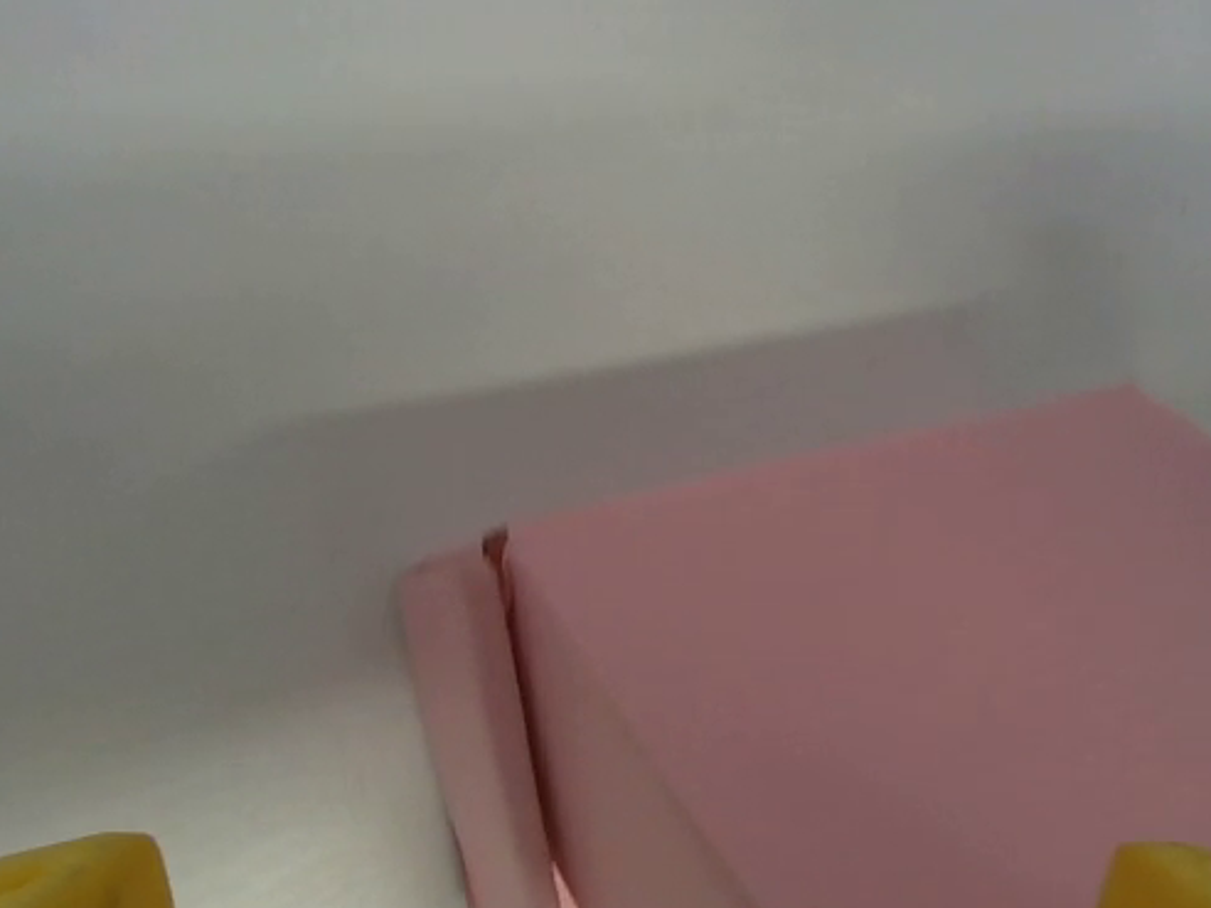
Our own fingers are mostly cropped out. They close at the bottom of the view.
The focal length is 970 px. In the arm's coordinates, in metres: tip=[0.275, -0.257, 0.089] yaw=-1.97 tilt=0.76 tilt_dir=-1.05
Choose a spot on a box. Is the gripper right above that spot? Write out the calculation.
Box: at (993, 724)
Going straight down, the gripper lands at: (407, 788)
Gap right in the image ~ 0.051 m
Gap up in the image ~ 0.013 m
Image right, in the arm's axes = (cos(yaw), sin(yaw)) = (cos(-1.97), sin(-1.97)) = (-0.389, -0.921)
Image up, in the arm's axes = (-sin(yaw), cos(yaw)) = (0.921, -0.389)
Move = gap right * image right + gap up * image up = 0.051 * (-0.389, -0.921) + 0.013 * (0.921, -0.389) = (-0.008, -0.052) m
New position = tip + move = (0.275, -0.257) + (-0.008, -0.052) = (0.267, -0.309) m
Length of the move = sqrt((-0.008)**2 + (-0.052)**2) = 0.053 m
Lined up (within 0.02 m)? 0.053 >= 0.02, so no
